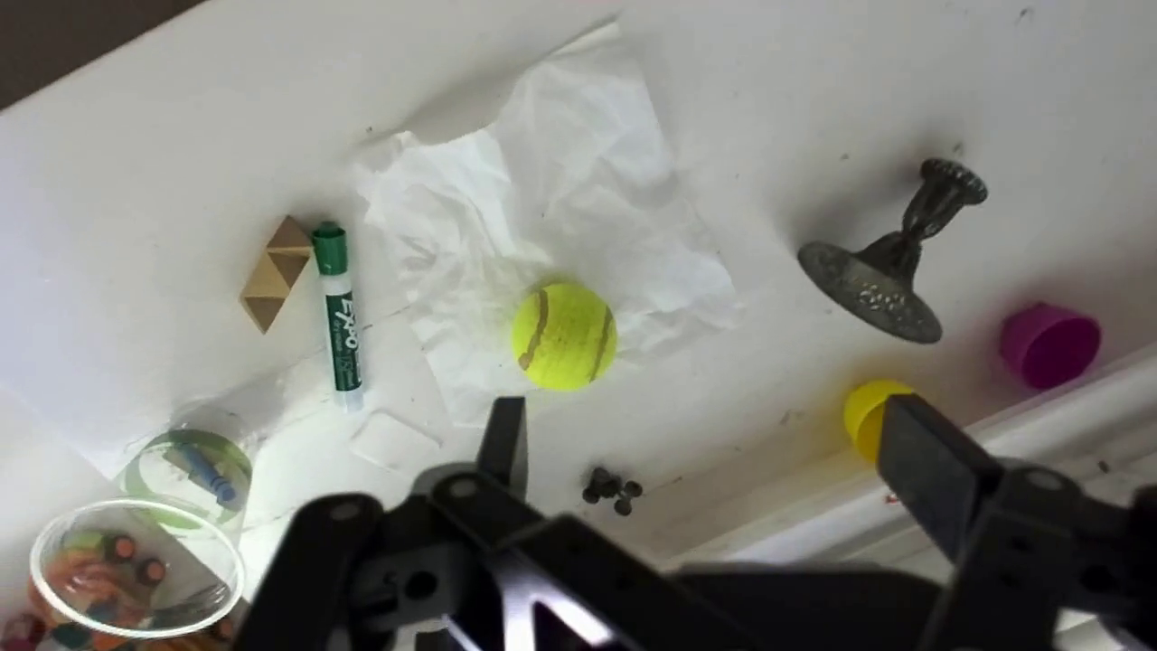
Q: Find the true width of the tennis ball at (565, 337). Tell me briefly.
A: Somewhere near 6.1 centimeters.
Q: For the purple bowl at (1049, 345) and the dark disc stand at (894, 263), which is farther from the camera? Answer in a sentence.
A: That's the purple bowl.
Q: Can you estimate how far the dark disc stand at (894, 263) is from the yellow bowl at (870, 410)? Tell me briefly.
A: Approximately 12.0 centimeters.
